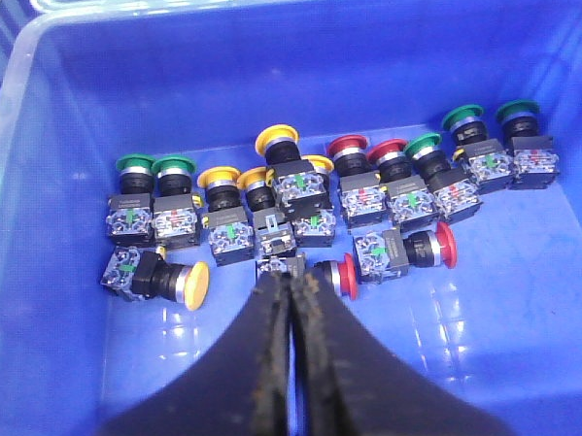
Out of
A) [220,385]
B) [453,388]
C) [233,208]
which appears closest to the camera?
[220,385]

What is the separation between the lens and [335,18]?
34.1 centimetres

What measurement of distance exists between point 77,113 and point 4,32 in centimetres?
10.3

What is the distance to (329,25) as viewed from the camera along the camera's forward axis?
34.5 cm

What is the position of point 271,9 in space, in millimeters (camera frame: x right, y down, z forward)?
(-14, -145, 328)

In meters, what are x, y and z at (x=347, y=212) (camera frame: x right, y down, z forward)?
(0.047, -0.005, 0.398)

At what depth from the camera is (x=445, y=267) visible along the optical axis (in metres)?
0.395

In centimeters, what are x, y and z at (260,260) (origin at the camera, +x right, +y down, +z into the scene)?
(-2.4, 3.4, 38.7)

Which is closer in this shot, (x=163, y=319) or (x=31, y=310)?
(x=31, y=310)

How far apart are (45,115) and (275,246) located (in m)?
0.187

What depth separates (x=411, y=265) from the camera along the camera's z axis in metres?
0.397

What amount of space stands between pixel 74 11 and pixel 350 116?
0.236 m

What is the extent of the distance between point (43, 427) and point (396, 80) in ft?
1.147

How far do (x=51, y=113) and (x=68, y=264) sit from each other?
0.337ft

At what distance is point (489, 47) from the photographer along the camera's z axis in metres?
0.383

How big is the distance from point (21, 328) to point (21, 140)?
109 mm

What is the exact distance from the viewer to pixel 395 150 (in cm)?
41.5

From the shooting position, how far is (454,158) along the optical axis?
0.420 metres

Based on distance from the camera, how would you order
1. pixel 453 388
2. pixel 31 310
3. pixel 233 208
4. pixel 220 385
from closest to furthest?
pixel 220 385 < pixel 31 310 < pixel 453 388 < pixel 233 208

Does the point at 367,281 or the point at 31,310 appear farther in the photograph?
the point at 367,281

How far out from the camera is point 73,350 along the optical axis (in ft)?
1.046

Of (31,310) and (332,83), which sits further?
(332,83)

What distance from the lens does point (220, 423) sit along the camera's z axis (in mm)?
54
